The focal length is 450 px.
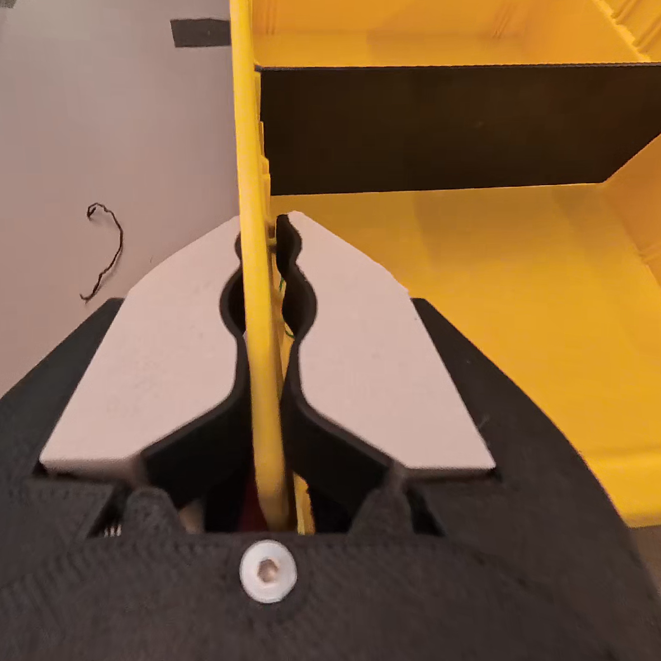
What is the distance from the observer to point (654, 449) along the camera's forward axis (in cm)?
19.7

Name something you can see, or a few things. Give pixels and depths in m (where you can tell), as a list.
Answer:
- black divider (461,128): 0.186 m
- black thread (121,242)

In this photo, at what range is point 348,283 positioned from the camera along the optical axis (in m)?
0.099

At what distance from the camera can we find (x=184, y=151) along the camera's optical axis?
278 mm

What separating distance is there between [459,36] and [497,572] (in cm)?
31.5

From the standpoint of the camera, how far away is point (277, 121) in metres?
0.161

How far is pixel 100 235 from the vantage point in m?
0.236

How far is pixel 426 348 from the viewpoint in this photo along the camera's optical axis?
0.087 metres

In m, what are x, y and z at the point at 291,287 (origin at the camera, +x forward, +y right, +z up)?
(0.102, -0.009, 0.011)

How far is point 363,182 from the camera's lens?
0.674 ft

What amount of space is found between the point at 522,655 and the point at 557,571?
0.043 feet

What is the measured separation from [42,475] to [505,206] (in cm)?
22.3

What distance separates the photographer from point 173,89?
30.7 centimetres

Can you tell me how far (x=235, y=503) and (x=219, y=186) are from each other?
0.181 metres

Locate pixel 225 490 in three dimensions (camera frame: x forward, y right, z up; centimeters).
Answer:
(18.8, -4.3, -6.1)
